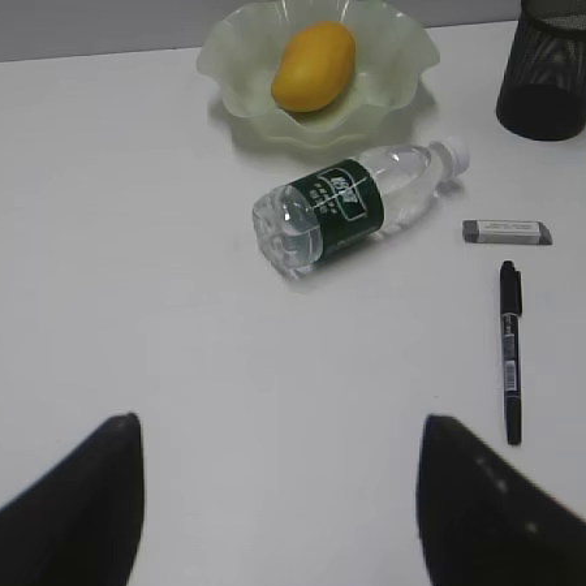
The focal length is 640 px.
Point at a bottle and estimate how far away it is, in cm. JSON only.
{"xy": [378, 189], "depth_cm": 44.9}
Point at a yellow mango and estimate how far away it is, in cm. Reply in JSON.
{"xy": [314, 72], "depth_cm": 55.6}
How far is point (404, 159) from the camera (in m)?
0.466
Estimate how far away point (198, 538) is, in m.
0.343
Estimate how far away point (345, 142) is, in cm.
56.0
